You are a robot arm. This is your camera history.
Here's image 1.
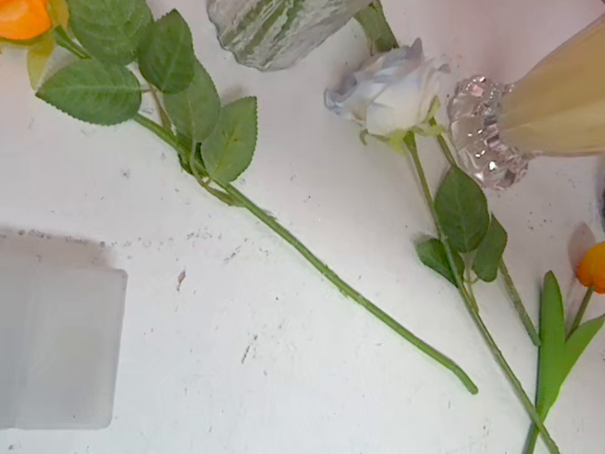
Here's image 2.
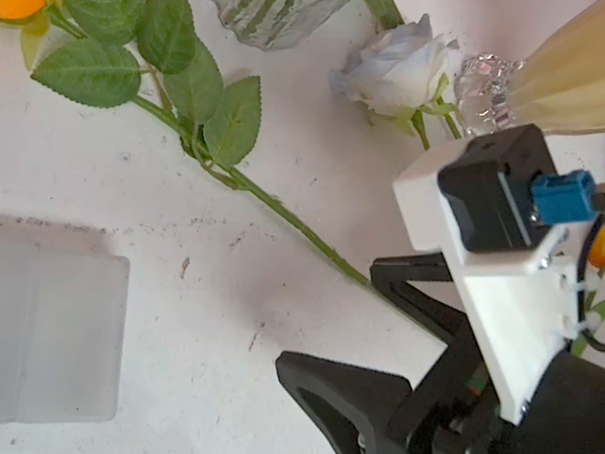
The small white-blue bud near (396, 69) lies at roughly 37.9 centimetres from the camera.
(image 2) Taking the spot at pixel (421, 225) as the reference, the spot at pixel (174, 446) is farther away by 10.0 centimetres.
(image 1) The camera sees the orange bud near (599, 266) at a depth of 53.8 centimetres.
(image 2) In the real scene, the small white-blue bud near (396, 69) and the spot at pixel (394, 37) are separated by 2.6 centimetres, point to point.
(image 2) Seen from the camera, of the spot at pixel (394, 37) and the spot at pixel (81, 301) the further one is the spot at pixel (394, 37).
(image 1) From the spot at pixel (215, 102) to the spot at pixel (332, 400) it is 18.5 centimetres.
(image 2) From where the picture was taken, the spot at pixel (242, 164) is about 36.3 centimetres away.
